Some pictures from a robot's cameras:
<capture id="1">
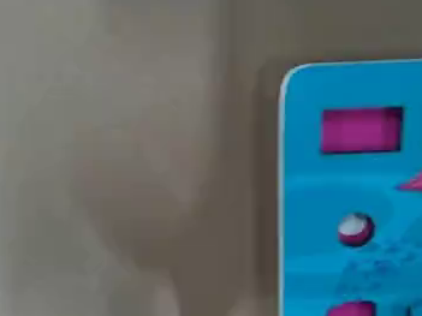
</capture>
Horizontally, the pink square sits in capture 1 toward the right.
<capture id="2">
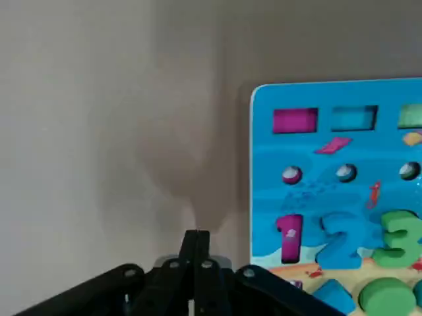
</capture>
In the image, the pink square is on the right.
